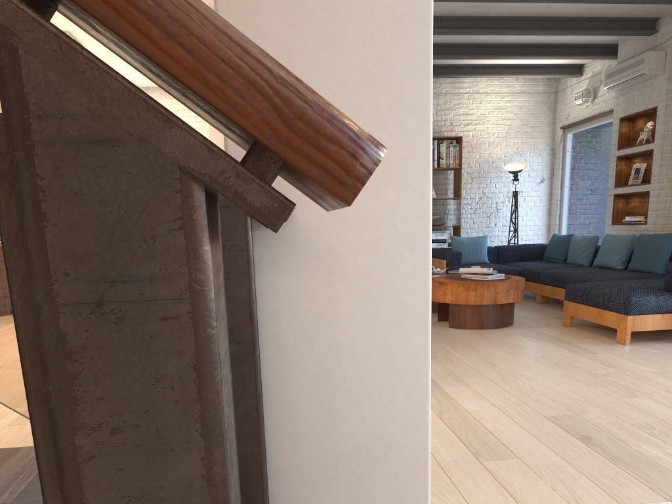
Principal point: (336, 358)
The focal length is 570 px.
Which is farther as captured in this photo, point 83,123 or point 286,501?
point 286,501

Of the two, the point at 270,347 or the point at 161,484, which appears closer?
the point at 161,484

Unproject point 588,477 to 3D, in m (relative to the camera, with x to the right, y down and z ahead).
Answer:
(1.00, 0.47, 2.26)

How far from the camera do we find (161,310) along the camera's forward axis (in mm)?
288

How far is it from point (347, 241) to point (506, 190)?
8.33 m

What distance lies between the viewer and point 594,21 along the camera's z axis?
6.05 meters

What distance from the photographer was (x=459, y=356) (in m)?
4.34

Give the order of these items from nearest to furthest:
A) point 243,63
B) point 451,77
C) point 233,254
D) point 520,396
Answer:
1. point 243,63
2. point 233,254
3. point 520,396
4. point 451,77

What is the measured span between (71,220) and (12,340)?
0.09m

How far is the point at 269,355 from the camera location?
4.29 ft

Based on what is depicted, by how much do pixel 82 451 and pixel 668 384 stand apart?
382cm

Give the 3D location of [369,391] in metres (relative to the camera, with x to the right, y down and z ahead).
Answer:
(0.08, 0.08, 1.35)

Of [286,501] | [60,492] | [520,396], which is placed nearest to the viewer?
[60,492]

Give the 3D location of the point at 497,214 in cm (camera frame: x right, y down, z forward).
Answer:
(251, -223, 890)

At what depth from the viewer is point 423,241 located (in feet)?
4.24

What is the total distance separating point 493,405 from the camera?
318 centimetres

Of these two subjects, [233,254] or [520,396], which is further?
[520,396]

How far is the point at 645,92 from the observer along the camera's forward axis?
6364mm

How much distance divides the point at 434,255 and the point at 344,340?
21.5 feet

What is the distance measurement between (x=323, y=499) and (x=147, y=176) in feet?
3.97

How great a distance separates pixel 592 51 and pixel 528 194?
225 centimetres

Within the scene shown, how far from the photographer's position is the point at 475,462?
95.6 inches

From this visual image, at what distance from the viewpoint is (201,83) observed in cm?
26
